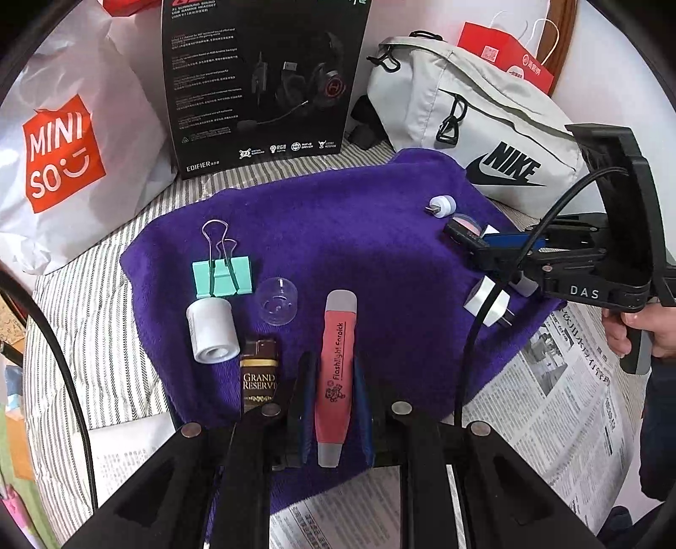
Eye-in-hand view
Along the camera's viewing axis, the grey Nike bag at x=478, y=127 is 9.2 inches out.
The distance between the lens and the dark Grand Reserve bar at x=259, y=376 is 5.5 inches.
The black headset box at x=262, y=80 has a depth from the camera of 7.6 inches.
The distance from the purple towel at x=351, y=237 to the white roll at x=211, y=332 is 5.6 inches.
The purple towel at x=351, y=237 and the surface at x=437, y=178 differ in depth, and the closer of them is the purple towel at x=351, y=237.
The Euclidean distance from the white plug at x=498, y=305 to the pink flashlight pen at x=336, y=372 measures 5.6 inches.
Measured point to point, the black headset box at x=262, y=80 and the surface at x=437, y=178 are 8.9 inches apart.
